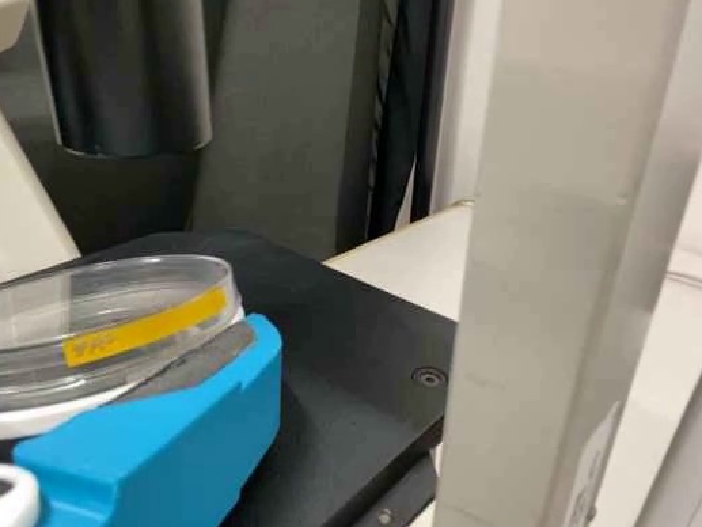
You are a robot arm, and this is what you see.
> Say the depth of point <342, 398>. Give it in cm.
21.2 cm
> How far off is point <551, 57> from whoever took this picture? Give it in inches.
3.3 in
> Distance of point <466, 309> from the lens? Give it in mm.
111 mm
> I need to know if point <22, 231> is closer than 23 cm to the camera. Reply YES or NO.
NO
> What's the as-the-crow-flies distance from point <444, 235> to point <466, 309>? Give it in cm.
71.7 cm
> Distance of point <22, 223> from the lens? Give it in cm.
29.6 cm
